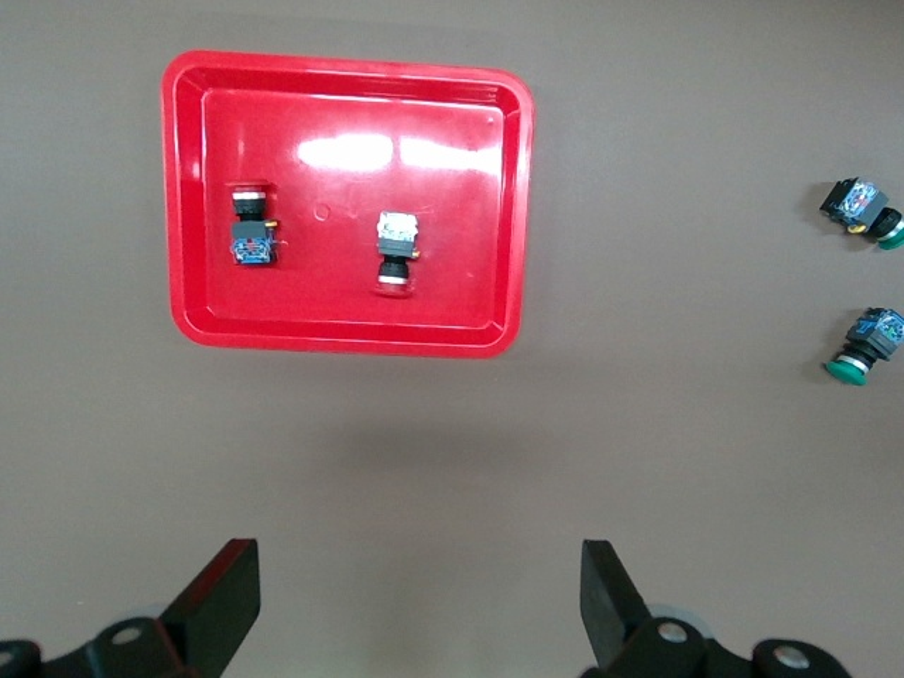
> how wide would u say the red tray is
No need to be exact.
~33 centimetres.
